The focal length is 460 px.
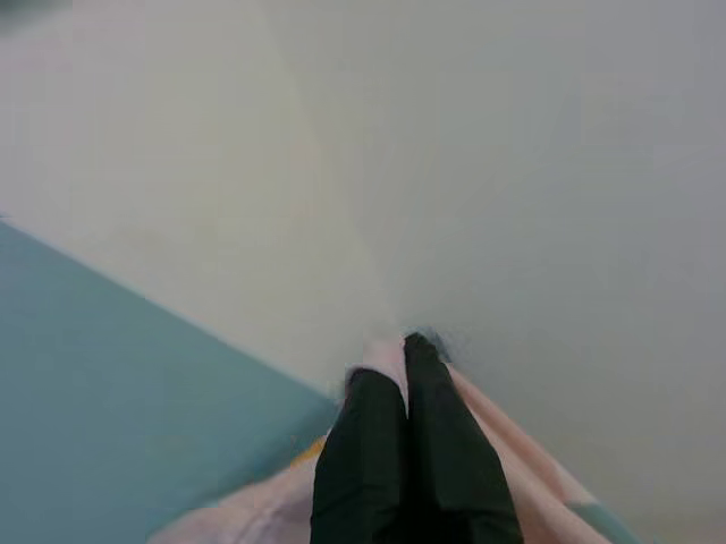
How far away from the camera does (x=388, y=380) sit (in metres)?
0.085

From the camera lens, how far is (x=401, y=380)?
8.7 centimetres

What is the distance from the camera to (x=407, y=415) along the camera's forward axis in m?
0.078

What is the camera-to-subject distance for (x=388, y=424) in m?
0.074

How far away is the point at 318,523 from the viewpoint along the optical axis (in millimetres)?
64

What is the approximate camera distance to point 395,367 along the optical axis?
0.304 feet
